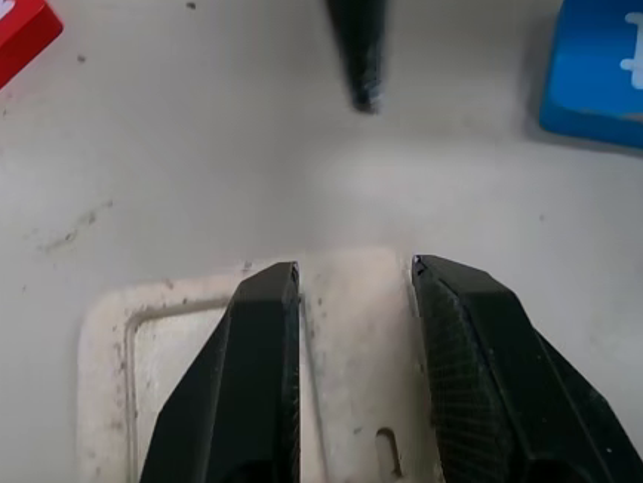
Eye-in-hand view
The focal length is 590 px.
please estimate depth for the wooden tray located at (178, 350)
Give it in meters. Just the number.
0.106

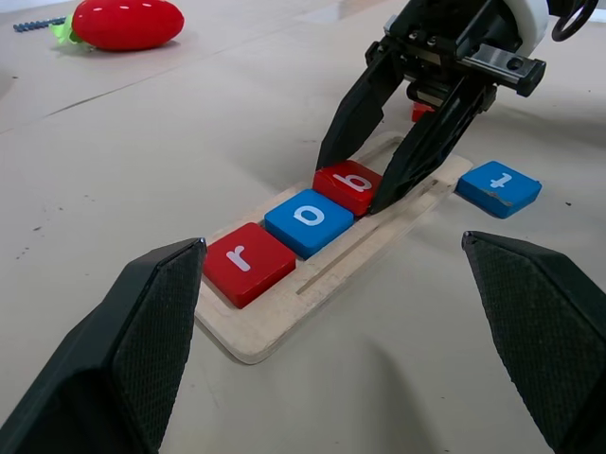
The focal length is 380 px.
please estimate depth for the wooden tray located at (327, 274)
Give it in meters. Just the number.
0.155

